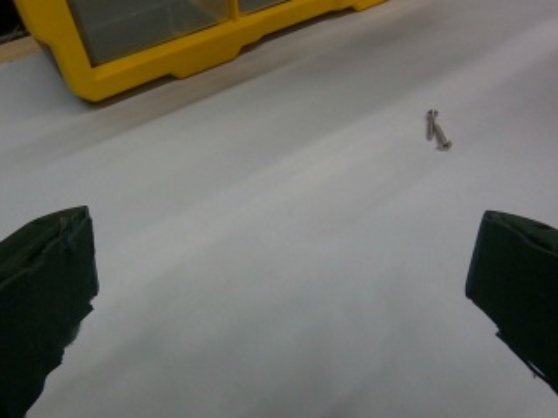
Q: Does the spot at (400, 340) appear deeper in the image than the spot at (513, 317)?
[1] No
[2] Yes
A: 2
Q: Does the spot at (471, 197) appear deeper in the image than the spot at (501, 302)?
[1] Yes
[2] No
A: 1
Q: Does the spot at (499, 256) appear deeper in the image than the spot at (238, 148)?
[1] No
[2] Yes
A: 1
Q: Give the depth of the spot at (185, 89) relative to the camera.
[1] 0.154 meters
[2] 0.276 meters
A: 2
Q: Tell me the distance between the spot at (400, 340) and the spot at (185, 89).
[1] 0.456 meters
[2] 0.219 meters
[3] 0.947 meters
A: 2
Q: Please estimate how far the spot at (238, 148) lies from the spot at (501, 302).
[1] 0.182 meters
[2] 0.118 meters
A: 1
